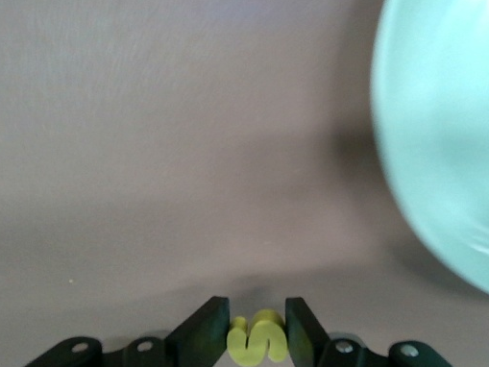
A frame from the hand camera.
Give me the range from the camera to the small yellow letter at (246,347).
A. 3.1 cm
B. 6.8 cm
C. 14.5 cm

C.

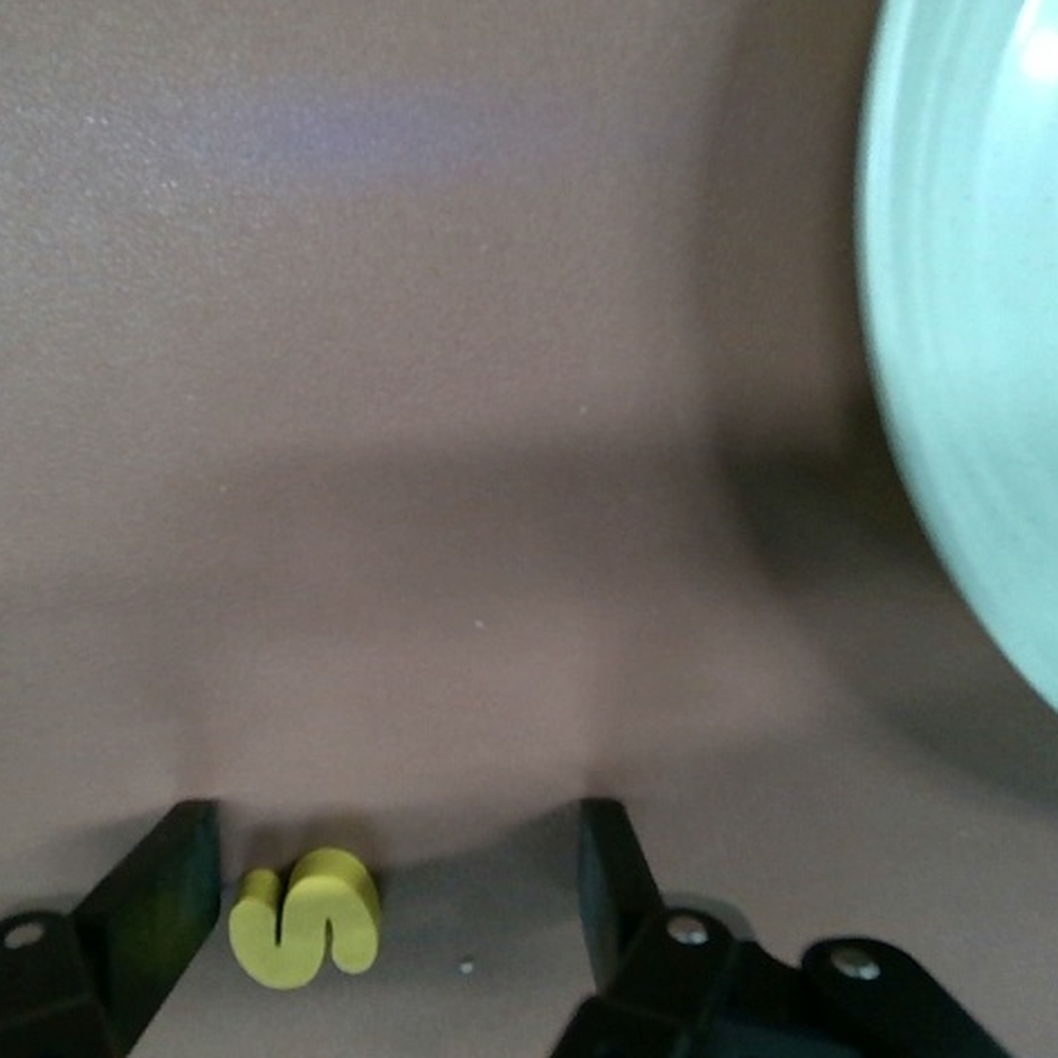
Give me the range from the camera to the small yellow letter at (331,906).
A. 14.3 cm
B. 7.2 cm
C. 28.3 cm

A.

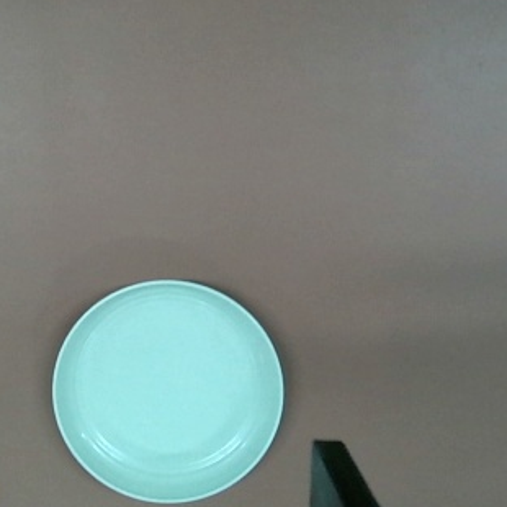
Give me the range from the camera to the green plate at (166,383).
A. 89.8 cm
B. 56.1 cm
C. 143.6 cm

B.

